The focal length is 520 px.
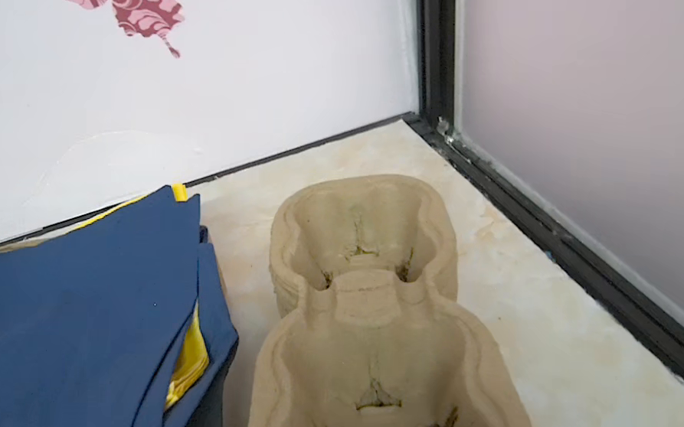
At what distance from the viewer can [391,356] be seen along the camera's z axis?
0.845 ft

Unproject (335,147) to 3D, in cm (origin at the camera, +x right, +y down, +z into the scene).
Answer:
(-1.0, -6.5, 52.6)

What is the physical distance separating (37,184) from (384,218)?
14.53 inches

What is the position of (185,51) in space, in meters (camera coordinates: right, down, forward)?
(-0.159, -0.153, 0.495)

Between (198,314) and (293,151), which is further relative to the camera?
(293,151)

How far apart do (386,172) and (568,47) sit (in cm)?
17.4

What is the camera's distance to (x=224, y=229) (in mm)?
448

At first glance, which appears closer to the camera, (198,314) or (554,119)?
(198,314)

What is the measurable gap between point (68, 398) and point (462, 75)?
1.518ft

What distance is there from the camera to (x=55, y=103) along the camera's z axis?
18.56 inches

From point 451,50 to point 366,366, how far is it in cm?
38.6

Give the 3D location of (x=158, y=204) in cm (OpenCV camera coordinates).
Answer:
(-13.0, -0.7, 35.1)

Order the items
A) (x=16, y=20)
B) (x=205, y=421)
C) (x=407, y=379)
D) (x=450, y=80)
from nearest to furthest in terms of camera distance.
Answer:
(x=205, y=421) → (x=407, y=379) → (x=16, y=20) → (x=450, y=80)

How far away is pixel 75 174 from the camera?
0.505 meters

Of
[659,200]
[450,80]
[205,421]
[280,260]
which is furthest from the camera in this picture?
[450,80]

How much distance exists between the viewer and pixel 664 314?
0.395 meters

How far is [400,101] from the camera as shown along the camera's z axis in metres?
0.602

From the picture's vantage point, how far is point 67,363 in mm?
283

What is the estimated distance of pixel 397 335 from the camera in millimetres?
256

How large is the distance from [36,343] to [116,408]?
0.106 m

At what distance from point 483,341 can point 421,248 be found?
8.3cm

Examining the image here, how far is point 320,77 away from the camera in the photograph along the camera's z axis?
556mm

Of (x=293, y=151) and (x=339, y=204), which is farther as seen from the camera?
(x=293, y=151)
